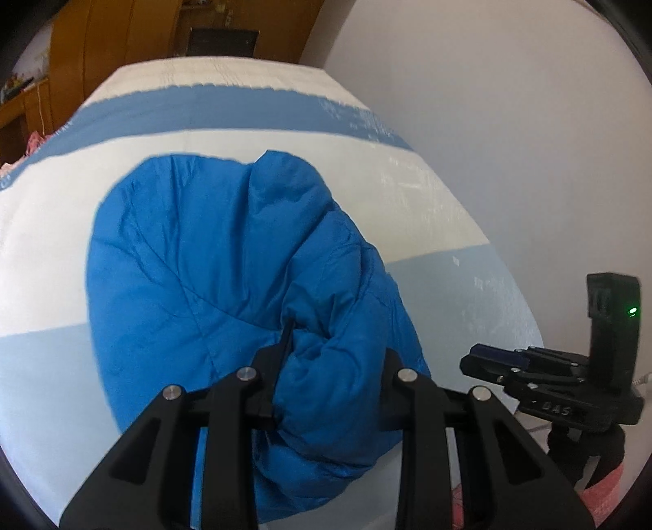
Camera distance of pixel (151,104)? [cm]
36.7 cm.
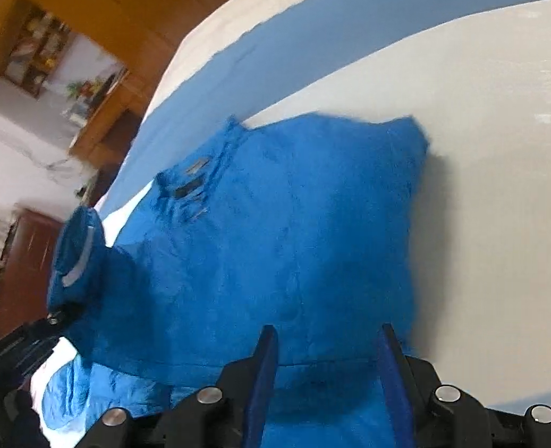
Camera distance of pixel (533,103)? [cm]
17.4 cm.
